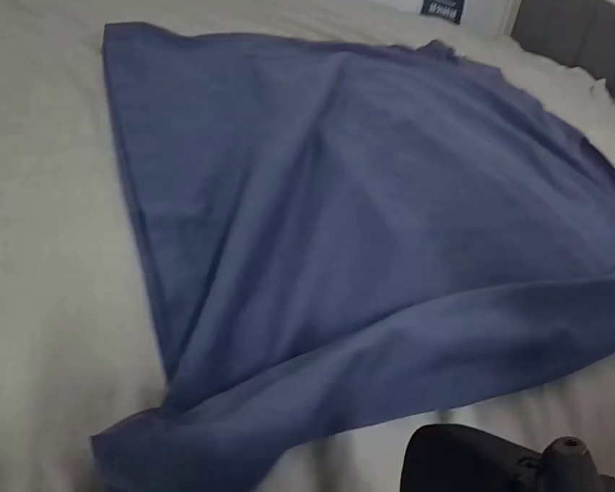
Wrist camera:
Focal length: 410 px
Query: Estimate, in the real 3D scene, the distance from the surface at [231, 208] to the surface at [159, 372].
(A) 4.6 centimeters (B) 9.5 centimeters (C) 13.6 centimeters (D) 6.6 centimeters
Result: B
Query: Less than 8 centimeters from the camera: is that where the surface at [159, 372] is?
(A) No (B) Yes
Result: A
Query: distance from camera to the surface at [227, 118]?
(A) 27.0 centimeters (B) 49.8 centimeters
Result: A
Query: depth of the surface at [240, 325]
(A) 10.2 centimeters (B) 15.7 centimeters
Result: B
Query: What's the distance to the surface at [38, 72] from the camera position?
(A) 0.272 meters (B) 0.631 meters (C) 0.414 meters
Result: A
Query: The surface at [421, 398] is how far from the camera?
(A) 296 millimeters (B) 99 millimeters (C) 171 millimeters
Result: C
